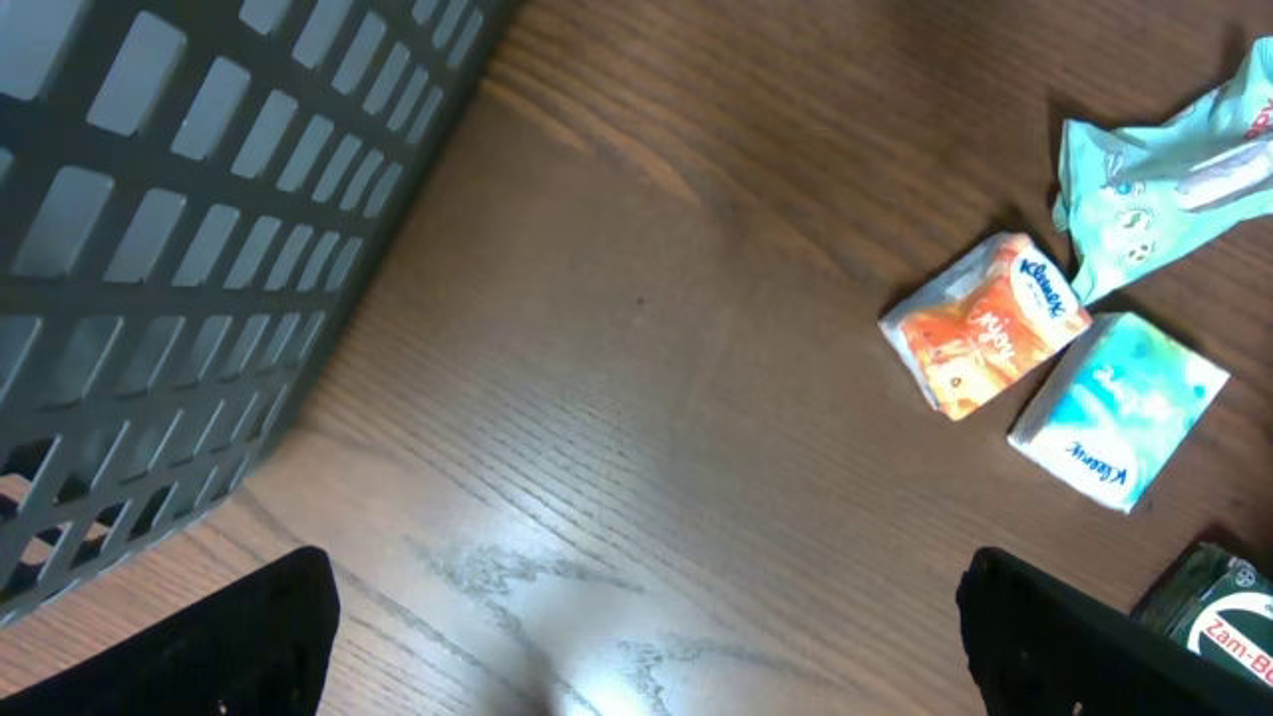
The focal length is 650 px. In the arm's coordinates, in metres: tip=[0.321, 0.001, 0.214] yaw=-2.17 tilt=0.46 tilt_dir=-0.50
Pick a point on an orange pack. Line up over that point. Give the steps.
Orange pack: pixel (991, 317)
Going straight down, the gripper lands at: (659, 426)
Gap right in the image ≈ 0.142 m
Gap up in the image ≈ 0.053 m
Image right, in the arm's axes = (cos(yaw), sin(yaw)) = (cos(-2.17), sin(-2.17)) = (-0.564, -0.826)
Image up, in the arm's axes = (-sin(yaw), cos(yaw)) = (0.826, -0.564)
Move = gap right × image right + gap up × image up = 0.142 × (-0.564, -0.826) + 0.053 × (0.826, -0.564) = (-0.036, -0.147) m
Goal = tip + move = (0.321, 0.001) + (-0.036, -0.147) = (0.285, -0.146) m
Length of the move = √((-0.036)² + (-0.147)²) = 0.151 m
Lined up before moving (within 0.02 m)? 0.151 ≥ 0.02, so no
